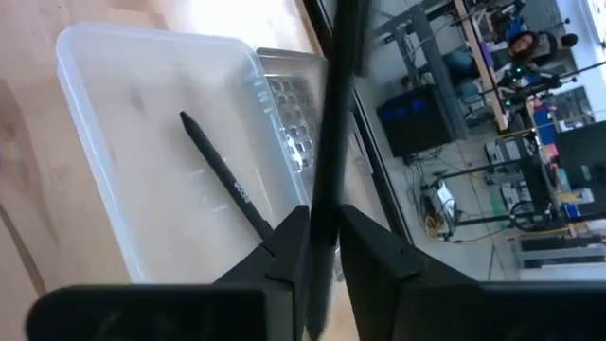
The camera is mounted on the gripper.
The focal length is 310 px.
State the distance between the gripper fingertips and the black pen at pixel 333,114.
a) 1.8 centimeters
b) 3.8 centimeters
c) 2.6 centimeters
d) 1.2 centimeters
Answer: b)
